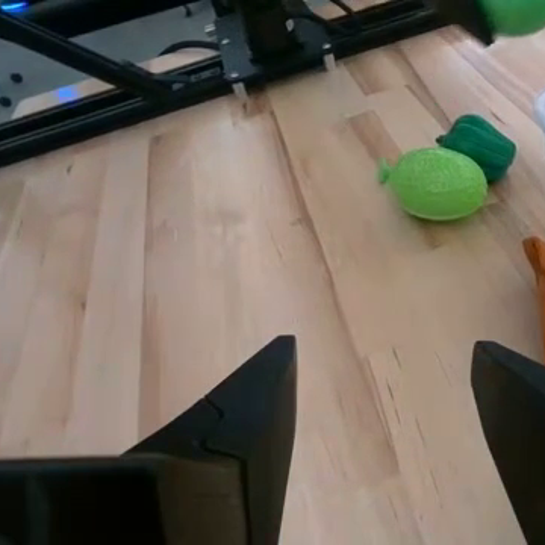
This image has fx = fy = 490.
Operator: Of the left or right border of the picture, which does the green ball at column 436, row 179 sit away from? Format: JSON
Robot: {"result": "left"}
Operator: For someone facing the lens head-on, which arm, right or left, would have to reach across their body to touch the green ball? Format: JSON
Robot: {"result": "right"}
